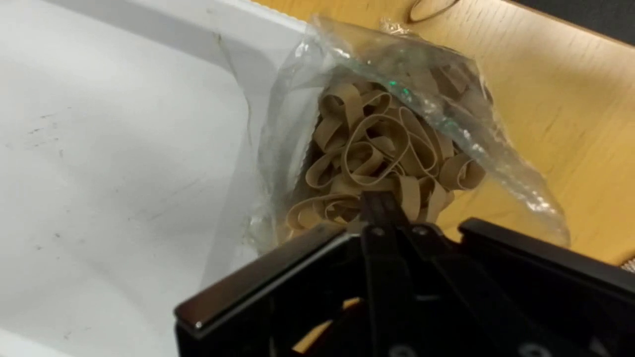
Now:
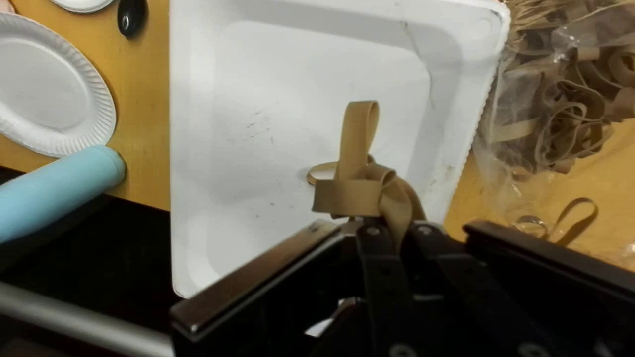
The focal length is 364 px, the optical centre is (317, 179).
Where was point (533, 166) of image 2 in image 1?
hidden
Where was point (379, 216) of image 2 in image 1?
moved
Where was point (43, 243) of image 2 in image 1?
out of view
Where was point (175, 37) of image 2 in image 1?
out of view
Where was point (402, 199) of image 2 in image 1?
moved
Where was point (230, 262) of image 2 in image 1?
[2, 305]
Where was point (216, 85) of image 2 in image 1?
out of view
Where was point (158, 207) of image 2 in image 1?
out of view
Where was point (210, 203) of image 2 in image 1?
out of view
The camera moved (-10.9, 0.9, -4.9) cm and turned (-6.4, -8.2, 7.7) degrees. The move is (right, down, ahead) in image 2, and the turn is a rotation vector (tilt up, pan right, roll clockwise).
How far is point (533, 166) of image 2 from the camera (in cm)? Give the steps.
In image 1: hidden, so can't triangulate
Depth by eye ≈ 31.4 cm
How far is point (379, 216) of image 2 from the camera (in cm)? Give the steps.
In image 1: it moved, so can't triangulate
Depth by eye ≈ 14.5 cm
